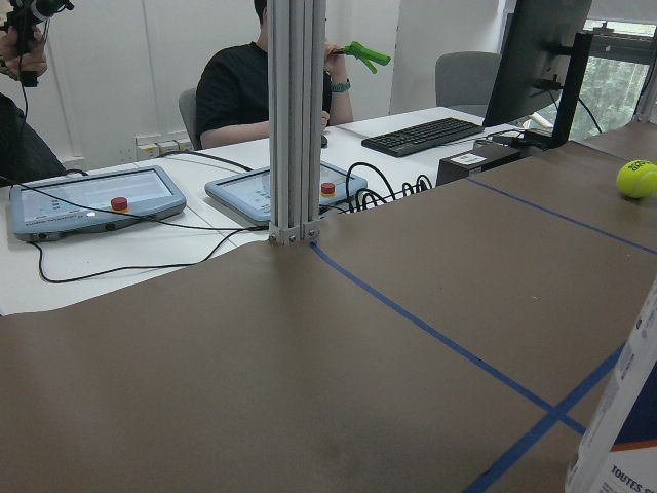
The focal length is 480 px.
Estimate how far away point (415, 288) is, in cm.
57.2
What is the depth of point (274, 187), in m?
0.607
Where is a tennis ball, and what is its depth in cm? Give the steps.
Location: (638, 177)
Opposite edges: (636, 160), (636, 197)
Size in pixels = 197 − 160 = 37 px
True size ≈ 6.4 cm
Distance = focal length × true size ÷ size in pixels = 480 × 6.4 ÷ 37 = 83.0 cm
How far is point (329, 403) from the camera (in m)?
0.414
